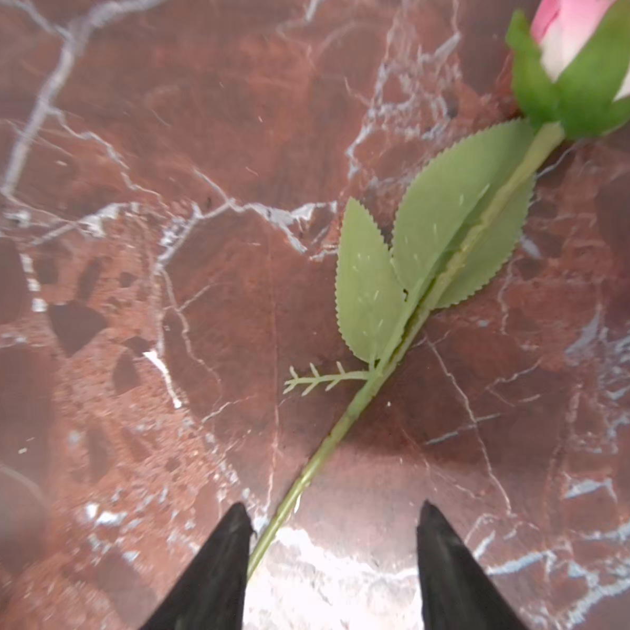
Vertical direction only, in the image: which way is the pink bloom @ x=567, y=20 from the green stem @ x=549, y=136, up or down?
up
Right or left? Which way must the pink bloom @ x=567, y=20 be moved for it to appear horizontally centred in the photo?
left
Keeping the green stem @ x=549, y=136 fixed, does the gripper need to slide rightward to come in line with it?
yes
